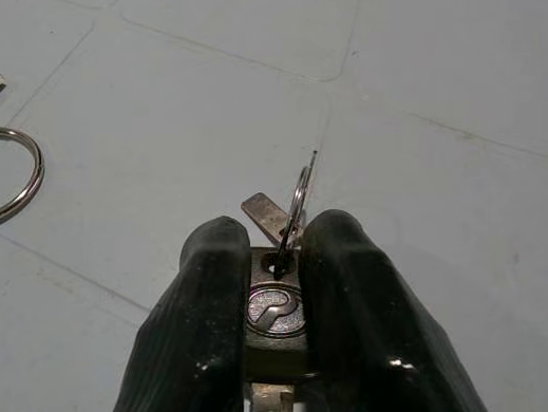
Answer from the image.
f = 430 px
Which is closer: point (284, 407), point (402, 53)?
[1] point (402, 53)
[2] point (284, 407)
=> 2
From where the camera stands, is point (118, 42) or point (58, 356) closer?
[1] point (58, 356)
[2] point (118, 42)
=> 1
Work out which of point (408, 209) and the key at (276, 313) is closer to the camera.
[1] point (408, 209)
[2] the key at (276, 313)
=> 2
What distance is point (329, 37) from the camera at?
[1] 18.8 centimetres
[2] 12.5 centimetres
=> 1
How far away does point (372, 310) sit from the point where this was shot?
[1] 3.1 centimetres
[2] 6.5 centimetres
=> 2
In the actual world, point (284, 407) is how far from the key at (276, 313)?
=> 1.9 centimetres
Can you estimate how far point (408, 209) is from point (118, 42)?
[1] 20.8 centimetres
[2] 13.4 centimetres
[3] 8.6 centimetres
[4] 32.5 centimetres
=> 2
